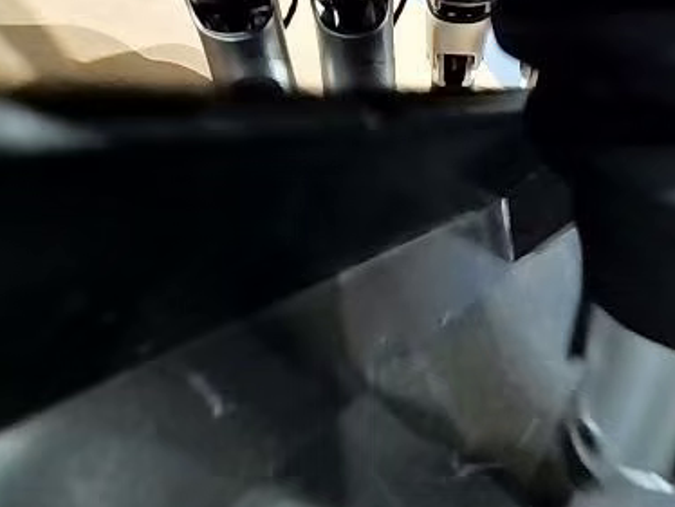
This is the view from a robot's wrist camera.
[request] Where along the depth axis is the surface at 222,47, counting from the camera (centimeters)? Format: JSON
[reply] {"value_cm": 13.7}
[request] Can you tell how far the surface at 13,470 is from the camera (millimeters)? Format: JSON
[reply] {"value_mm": 129}
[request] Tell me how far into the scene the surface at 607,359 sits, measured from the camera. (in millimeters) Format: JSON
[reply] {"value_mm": 98}
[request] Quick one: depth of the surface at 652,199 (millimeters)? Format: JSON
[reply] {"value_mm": 69}
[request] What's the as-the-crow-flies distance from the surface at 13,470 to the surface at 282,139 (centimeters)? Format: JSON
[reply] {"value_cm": 9.2}
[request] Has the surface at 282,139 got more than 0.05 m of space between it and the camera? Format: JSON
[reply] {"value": true}
